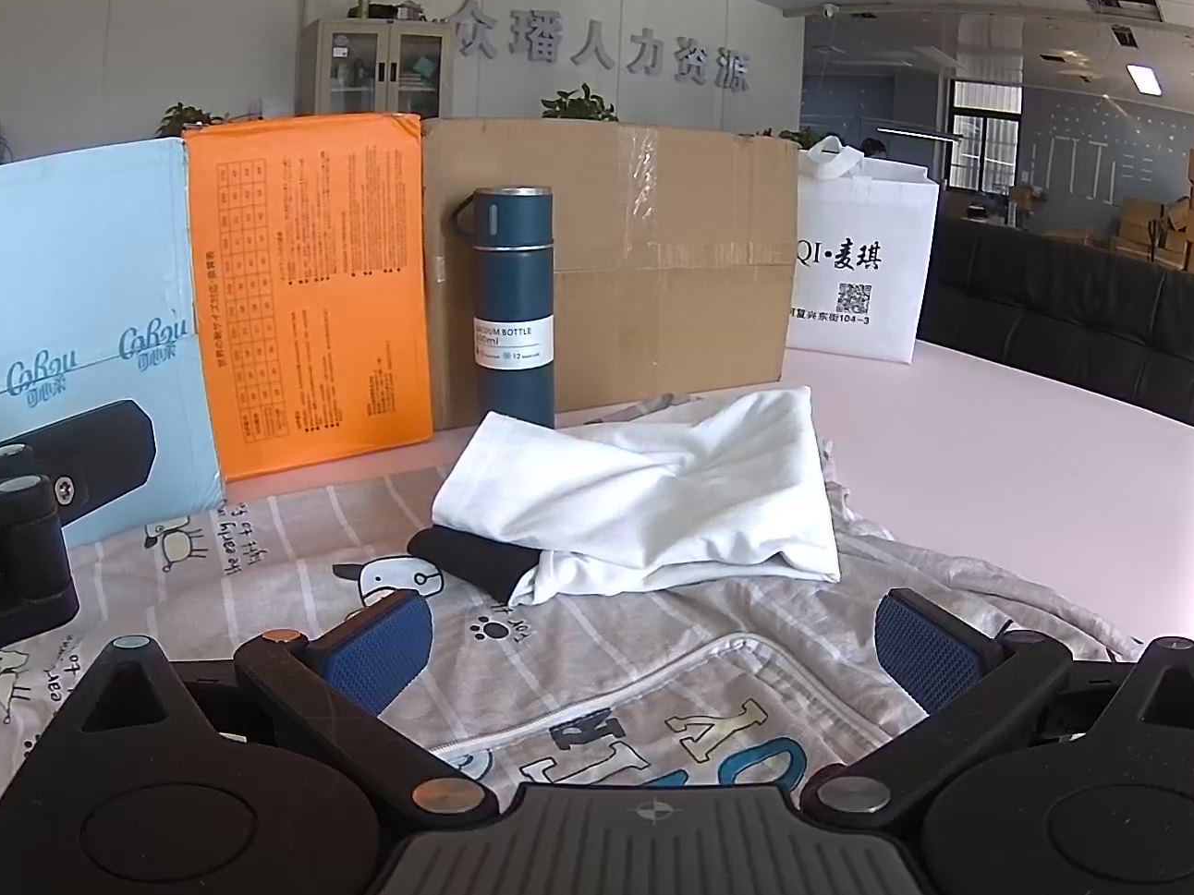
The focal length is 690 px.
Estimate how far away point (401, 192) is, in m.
0.518
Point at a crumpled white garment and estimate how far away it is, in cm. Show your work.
Pixel: (664, 500)
Edge pixels: (432, 520), (824, 483)
Apparent size = √((824 − 432)² + (520 − 483)²) = 394 px
True size ≈ 23.8 cm
Depth = focal length × true size / apparent size = 690 × 23.8 / 394 = 41.7 cm
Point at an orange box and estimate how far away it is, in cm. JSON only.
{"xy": [312, 296], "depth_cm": 50.4}
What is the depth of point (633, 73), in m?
4.773
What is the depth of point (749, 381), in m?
0.791
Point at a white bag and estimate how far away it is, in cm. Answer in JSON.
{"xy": [862, 260], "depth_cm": 85.0}
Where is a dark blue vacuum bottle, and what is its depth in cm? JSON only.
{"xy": [513, 306], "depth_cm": 53.4}
